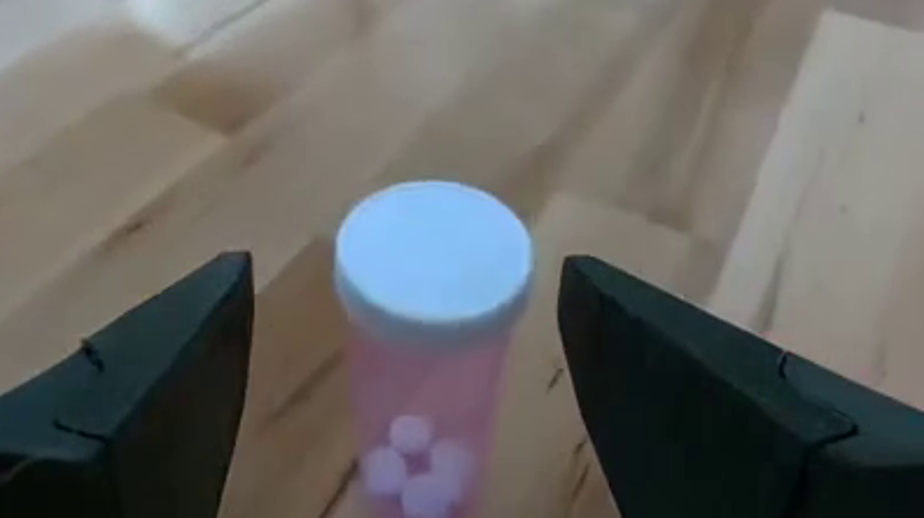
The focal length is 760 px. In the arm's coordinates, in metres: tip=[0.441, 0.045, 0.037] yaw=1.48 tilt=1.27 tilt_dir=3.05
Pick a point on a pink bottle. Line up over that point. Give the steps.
Pink bottle: at (430, 351)
Going straight down, the gripper lands at: (422, 292)
Gap right in the image ~ -0.001 m
Gap up in the image ~ -0.016 m
Image right, in the arm's axes = (cos(yaw), sin(yaw)) = (cos(1.48), sin(1.48)) = (0.091, 0.996)
Image up, in the arm's axes = (-sin(yaw), cos(yaw)) = (-0.996, 0.091)
Move = gap right * image right + gap up * image up = -0.001 * (0.091, 0.996) + (-0.016) * (-0.996, 0.091) = (0.016, -0.002) m
New position = tip + move = (0.441, 0.045) + (0.016, -0.002) = (0.457, 0.043) m
Length of the move = sqrt(0.016**2 + (-0.002)**2) = 0.016 m
Lined up to begin with (within 0.02 m)? 0.016 < 0.02, so yes
